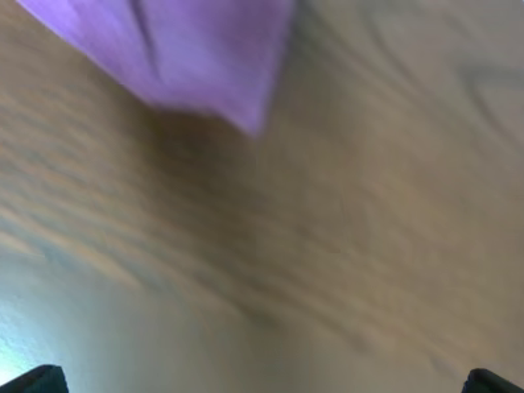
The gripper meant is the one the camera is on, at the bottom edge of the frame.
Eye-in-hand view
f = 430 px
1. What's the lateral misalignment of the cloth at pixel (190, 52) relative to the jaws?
left 0.039 meters
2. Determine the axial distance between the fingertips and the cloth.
0.192 meters
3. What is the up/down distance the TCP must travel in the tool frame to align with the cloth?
up 0.060 meters
